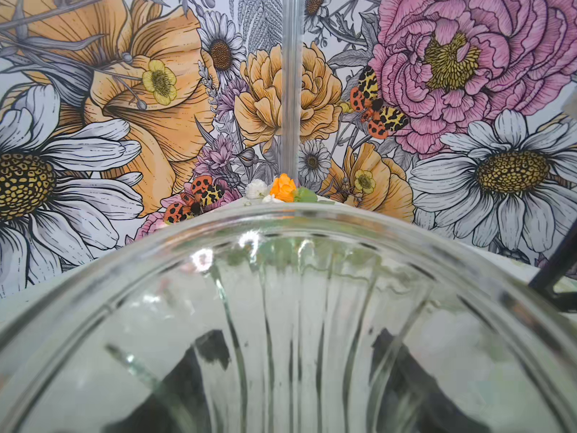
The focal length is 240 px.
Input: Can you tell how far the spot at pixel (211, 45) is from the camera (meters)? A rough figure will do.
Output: 0.48
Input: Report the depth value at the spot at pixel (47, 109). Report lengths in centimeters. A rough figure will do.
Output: 33
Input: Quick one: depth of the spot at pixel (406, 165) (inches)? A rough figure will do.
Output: 22
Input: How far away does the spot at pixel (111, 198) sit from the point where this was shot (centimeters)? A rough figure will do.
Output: 42
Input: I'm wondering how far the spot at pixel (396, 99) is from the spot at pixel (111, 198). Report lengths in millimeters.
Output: 590
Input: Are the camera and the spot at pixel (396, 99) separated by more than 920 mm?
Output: No.
